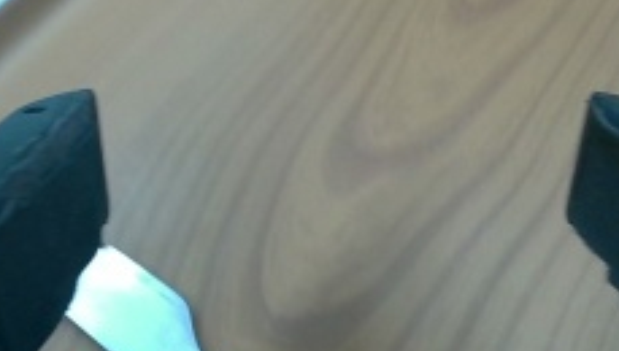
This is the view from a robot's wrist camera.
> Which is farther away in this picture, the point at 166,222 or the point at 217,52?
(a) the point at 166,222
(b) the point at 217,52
b
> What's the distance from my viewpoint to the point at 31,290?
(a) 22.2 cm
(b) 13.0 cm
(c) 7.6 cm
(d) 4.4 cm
c
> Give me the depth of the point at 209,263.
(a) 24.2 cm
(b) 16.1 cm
b
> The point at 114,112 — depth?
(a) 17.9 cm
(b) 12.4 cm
a
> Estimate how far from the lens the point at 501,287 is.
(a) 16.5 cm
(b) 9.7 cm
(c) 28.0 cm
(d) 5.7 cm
a
